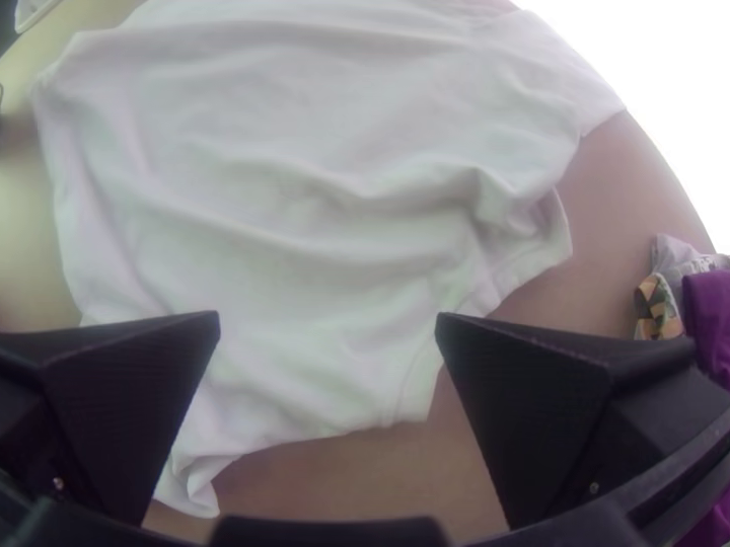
How far does the camera sit from the surface at 44,279?
a) 49 cm b) 24 cm c) 34 cm
=> b
What is the depth value of the surface at 567,75?
a) 30 cm b) 8 cm c) 19 cm d) 12 cm
=> a
Relative to the camera, is the surface at 417,445 farther off than the surface at 484,421?
a) No b) Yes
=> b
Depth reading at the surface at 281,341?
a) 25 cm b) 40 cm
=> a
need distance the surface at 484,421 to the surface at 281,135
a) 43 cm b) 26 cm
=> b
How far is the surface at 281,135 from where the picture was taken?
a) 114 cm b) 27 cm c) 234 cm d) 55 cm
=> b
Where along the depth axis is the surface at 412,108, counting from the camera?
a) 55 cm b) 108 cm c) 28 cm
=> c
